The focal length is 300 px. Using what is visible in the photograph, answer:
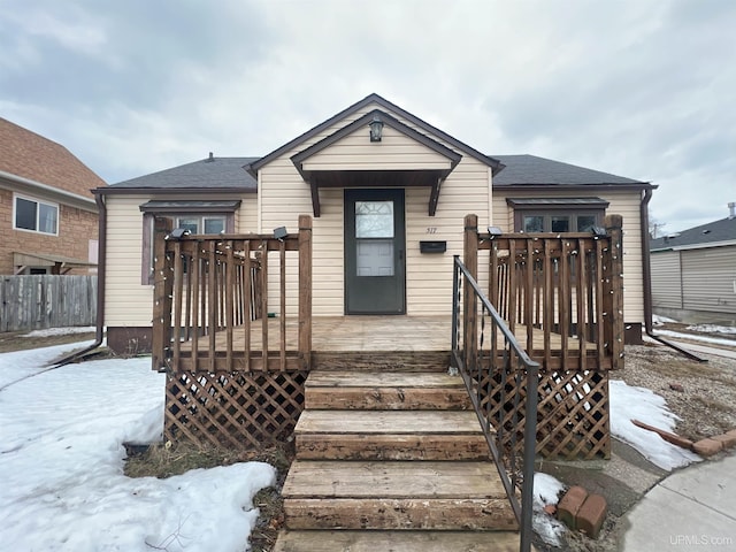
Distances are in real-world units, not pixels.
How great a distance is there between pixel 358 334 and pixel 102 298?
567 centimetres

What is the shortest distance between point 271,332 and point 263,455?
143cm

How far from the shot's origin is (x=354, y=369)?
260cm

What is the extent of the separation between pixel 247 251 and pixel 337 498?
1.97m

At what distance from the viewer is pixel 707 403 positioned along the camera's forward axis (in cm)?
371

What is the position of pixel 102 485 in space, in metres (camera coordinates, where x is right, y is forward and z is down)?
(-1.81, 2.07, 1.43)

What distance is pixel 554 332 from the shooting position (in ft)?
13.3

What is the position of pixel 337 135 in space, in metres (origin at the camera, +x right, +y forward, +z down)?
(-0.48, 4.75, -2.20)

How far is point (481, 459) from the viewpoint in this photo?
1.92 m

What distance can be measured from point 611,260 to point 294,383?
286cm

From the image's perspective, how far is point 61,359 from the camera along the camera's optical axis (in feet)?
18.2

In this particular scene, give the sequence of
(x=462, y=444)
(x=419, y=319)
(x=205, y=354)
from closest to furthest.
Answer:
(x=462, y=444), (x=205, y=354), (x=419, y=319)

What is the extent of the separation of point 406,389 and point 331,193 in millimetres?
3891

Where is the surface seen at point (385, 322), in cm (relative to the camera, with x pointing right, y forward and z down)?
(26, 441, 68)

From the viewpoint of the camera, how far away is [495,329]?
2027 mm

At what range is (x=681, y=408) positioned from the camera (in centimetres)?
358

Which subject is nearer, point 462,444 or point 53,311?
point 462,444

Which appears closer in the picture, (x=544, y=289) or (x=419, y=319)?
(x=544, y=289)

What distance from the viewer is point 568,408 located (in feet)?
8.76

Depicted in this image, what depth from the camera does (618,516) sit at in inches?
76.5

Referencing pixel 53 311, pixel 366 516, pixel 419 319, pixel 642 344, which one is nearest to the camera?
pixel 366 516

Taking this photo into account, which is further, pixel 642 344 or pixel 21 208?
pixel 21 208

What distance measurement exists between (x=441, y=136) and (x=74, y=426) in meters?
6.14
